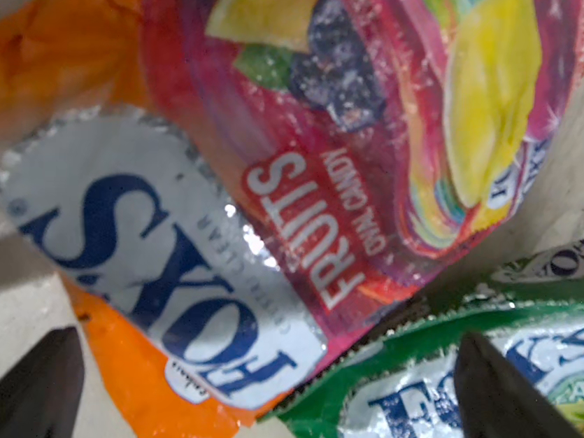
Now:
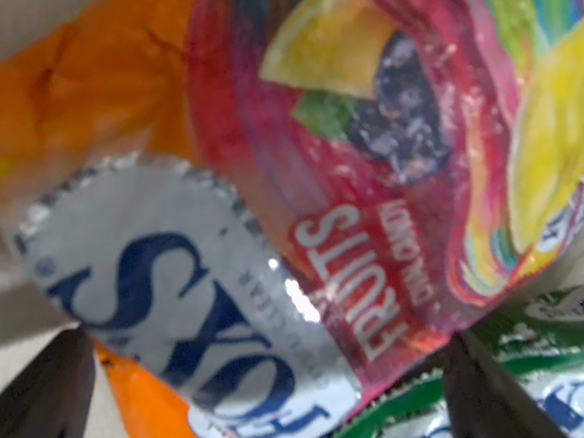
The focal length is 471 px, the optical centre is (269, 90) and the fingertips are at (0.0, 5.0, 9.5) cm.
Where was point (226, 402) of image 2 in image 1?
[194, 345]
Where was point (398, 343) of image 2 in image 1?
[355, 292]
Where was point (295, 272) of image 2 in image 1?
[250, 218]
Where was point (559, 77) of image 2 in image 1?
[485, 35]
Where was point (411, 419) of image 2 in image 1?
[382, 378]
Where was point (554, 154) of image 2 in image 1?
[489, 110]
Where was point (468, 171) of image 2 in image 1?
[405, 122]
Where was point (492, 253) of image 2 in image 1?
[437, 205]
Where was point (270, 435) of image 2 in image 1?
[240, 383]
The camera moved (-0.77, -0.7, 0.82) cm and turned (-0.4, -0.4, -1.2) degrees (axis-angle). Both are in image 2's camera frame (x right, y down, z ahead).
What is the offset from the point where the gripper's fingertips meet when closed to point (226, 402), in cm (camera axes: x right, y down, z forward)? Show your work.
In image 1: (194, 345)
Lens distortion: small
Without the rotation = (194, 345) rotated by (0.4, 0.4, 1.2) degrees = (192, 339)
Disparity in y = 339 − 402 = -63 px
Pixels from centre = 339 − 90 = 249 px
Depth = (focal length × move down − pixels from centre × move ahead) ÷ disparity = (471 × (-0.7) − 249 × 0.82) ÷ (-63) = (-329.7 − 204.18) ÷ (-63) = -533.88 ÷ (-63) = 8.5 cm
Right of the camera ≈ -0.8 cm
Down from the camera ≈ 5.3 cm
From the fingertips = (right, down, depth) − fingertips = (-0.8, 5.3, 8.5) − (0.0, 5.0, 9.5) = (-0.8, 0.3, -1.0) cm
Between the fingers? yes
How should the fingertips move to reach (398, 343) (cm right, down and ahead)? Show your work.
In image 1: (355, 292)
Lens distortion: small
Without the rotation = (355, 292) rotated by (0.4, 0.4, 1.2) degrees = (354, 290)
Disparity in y = 290 − 343 = -53 px
Pixels from centre = 290 − 90 = 200 px
Depth = (focal length × move down − pixels from centre × move ahead) ÷ disparity = (471 × (-0.7) − 200 × 0.82) ÷ (-53) = (-329.7 − 164) ÷ (-53) = -493.7 ÷ (-53) = 9.3 cm
Right of the camera ≈ 2.6 cm
Down from the camera ≈ 4.7 cm
From the fingertips = (right, down, depth) − fingertips = (2.6, 4.7, 9.3) − (0.0, 5.0, 9.5) = (2.6, -0.3, -0.2) cm
Between the fingers? maybe
